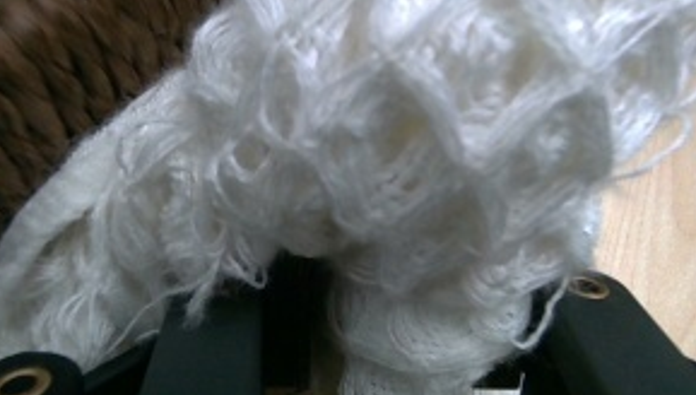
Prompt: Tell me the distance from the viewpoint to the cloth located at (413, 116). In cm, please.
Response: 5.5 centimeters.

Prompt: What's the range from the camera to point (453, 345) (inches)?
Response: Estimated at 2.7 inches.

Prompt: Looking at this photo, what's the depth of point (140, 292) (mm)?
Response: 79 millimeters, roughly.

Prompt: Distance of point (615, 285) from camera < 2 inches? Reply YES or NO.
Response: NO

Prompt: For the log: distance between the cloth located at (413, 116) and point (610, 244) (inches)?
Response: ~5.9 inches

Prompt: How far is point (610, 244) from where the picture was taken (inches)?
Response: Approximately 7.0 inches.

